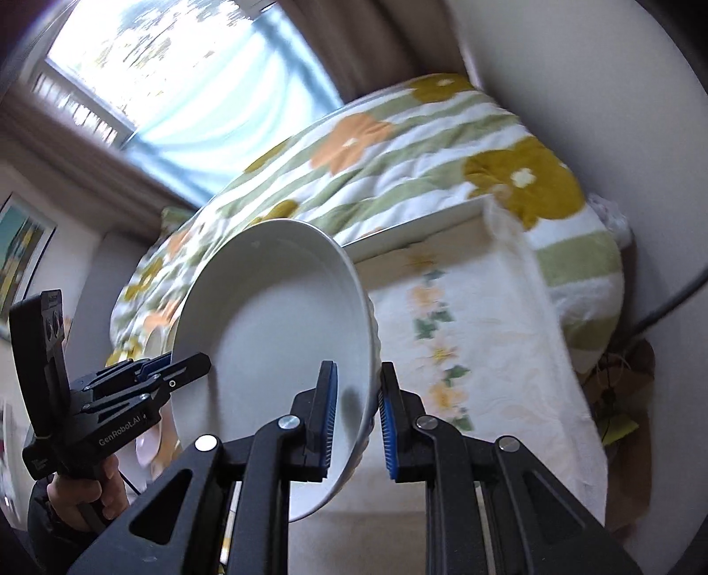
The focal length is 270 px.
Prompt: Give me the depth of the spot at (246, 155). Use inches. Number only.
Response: 46.6

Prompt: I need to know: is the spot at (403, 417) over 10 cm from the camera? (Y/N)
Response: N

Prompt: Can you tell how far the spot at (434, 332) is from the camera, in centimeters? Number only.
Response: 22.8

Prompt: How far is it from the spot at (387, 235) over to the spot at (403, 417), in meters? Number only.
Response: 0.208

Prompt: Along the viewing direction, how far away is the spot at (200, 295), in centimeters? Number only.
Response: 18.9

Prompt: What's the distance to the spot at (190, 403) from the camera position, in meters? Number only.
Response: 0.177

